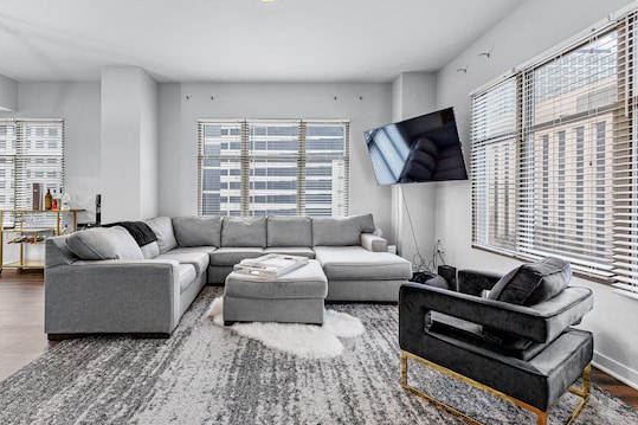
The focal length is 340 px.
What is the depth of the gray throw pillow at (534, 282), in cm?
157.5
